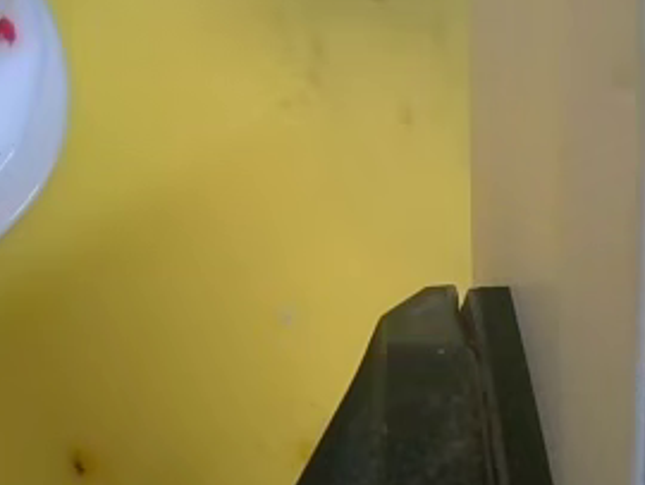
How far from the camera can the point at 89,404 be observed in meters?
0.149

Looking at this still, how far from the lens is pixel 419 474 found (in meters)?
0.063

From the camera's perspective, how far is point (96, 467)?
14.4cm

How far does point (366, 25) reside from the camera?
27.0cm

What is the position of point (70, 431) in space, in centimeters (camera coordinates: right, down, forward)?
(-3.7, 2.8, 14.5)

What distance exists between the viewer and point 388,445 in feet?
0.213

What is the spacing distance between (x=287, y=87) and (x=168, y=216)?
0.061m

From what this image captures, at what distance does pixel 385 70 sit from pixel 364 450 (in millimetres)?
207

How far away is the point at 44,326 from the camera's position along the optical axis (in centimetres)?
15.3

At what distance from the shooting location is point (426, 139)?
0.255 m

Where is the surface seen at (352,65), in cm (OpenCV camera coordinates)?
(0.8, -4.7, 25.4)

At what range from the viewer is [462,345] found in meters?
0.074

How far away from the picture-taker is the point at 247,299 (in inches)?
7.15

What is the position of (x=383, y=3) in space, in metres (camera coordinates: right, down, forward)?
(0.019, -0.072, 0.283)
